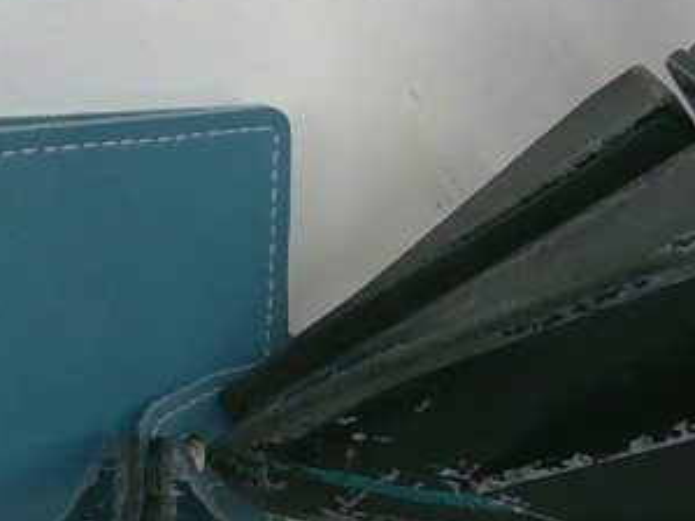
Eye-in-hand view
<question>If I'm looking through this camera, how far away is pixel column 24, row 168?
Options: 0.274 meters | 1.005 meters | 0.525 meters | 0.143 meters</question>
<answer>0.143 meters</answer>
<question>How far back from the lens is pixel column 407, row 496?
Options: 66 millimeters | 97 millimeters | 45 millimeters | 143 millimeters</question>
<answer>143 millimeters</answer>
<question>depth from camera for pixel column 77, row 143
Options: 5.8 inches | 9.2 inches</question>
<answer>5.8 inches</answer>
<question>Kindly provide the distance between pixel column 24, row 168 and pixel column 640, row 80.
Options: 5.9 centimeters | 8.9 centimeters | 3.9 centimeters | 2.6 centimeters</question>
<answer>8.9 centimeters</answer>
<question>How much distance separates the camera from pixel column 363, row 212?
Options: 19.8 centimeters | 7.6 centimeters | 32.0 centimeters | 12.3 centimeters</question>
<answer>19.8 centimeters</answer>
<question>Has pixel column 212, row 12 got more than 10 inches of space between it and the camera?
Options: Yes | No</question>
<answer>No</answer>
